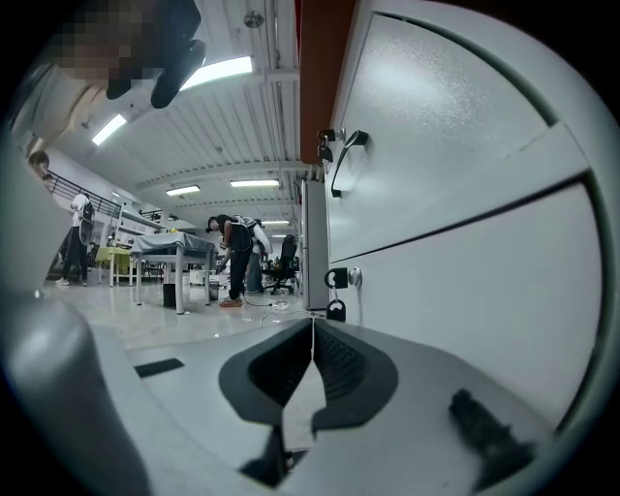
Using depth, how far is the surface at x=306, y=147 from the surface at x=432, y=250?
Somewhere around 35.1 cm.
What distance separates the surface at x=288, y=222 from the surface at x=367, y=277?
~432.5 cm
Report the depth value at the surface at x=313, y=307.
I'd estimate 147.7 cm.
Who's farther from the camera here, the surface at x=306, y=147 or the surface at x=215, y=133?
Farther: the surface at x=215, y=133
How far does the camera sit from the surface at x=288, y=222?
429.6 cm, roughly.
